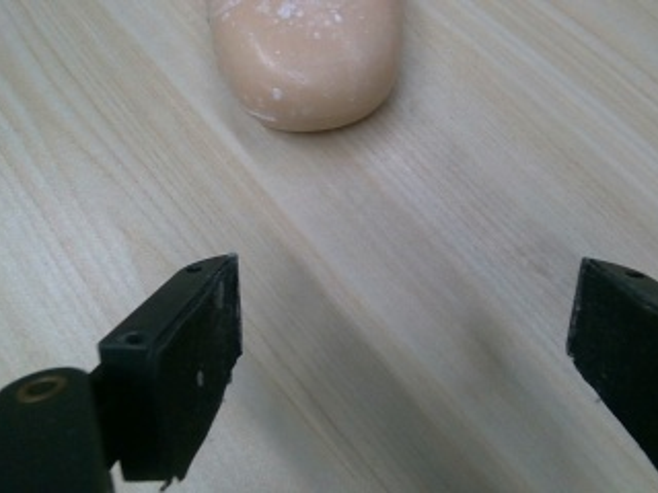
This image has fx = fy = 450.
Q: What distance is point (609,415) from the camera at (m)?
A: Roughly 0.12 m
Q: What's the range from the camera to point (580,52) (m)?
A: Roughly 0.15 m
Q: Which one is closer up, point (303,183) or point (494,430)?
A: Point (494,430)
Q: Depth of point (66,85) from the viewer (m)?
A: Roughly 0.15 m
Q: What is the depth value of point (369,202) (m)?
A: Roughly 0.14 m
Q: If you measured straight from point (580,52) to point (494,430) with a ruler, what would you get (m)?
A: Roughly 0.13 m
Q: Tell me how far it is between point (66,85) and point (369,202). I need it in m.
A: Roughly 0.11 m
